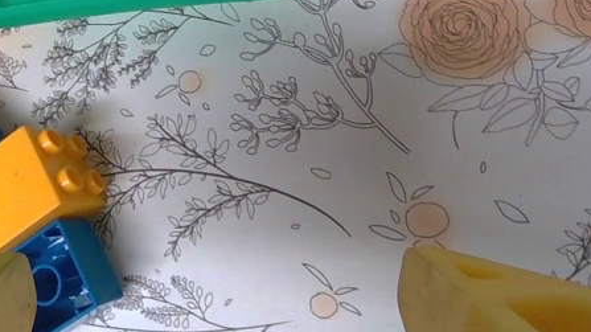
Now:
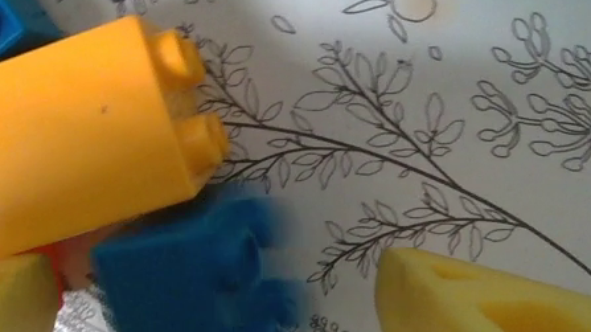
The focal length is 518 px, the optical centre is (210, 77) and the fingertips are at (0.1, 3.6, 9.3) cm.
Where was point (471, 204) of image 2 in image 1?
[243, 185]
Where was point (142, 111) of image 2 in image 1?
[33, 170]
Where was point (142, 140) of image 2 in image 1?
[34, 184]
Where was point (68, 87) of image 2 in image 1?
out of view
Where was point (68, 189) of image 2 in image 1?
[4, 218]
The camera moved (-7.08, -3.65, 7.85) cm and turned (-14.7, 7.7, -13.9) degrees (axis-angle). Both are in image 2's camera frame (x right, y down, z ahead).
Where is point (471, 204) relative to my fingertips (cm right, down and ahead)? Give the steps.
Match in image 1: (243, 185)
Lens distortion: small
With the camera's turn undone = (243, 185) rotated by (14.7, -7.7, 13.9) degrees = (163, 48)
Disparity in x = 163 − 471 = -308 px
Pixels from centre = 163 − 210 = -47 px
Depth = (focal length × move right − pixels from centre × move ahead) / disparity = (518 × (-7.08) − (-47) × 7.85) / (-308) = (-3667.44 − (-368.95)) / (-308) = -3298.49 / (-308) = 10.7 cm
Right of the camera = (x − centre x) × depth / focal length = (471 − 210) × 10.7 / 518 = 5.4 cm
Down from the camera = (y − centre y) × depth / focal length = (204 − 77) × 10.7 / 518 = 2.6 cm
Offset = (right, down, depth) − fingertips = (5.4, 2.6, 10.7) − (0.1, 3.6, 9.3) = (5.3, -1.0, 1.4) cm
Between the fingers? no
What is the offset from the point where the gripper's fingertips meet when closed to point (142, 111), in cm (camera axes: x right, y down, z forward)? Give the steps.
Match in image 1: (33, 170)
Lens distortion: small
With the camera's turn undone = (33, 170) rotated by (14.7, -7.7, 13.9) degrees = (-50, -18)
Disparity in x = -50 − 142 = -192 px
Pixels from centre = -50 − 210 = -260 px
Depth = (focal length × move right − pixels from centre × move ahead) / disparity = (518 × (-7.08) − (-260) × 7.85) / (-192) = (-3667.44 − (-2041)) / (-192) = -1626.44 / (-192) = 8.5 cm
Right of the camera = (x − centre x) × depth / focal length = (142 − 210) × 8.5 / 518 = -1.1 cm
Down from the camera = (y − centre y) × depth / focal length = (111 − 77) × 8.5 / 518 = 0.6 cm
Offset = (right, down, depth) − fingertips = (-1.1, 0.6, 8.5) − (0.1, 3.6, 9.3) = (-1.2, -3.0, -0.8) cm
Between the fingers? no
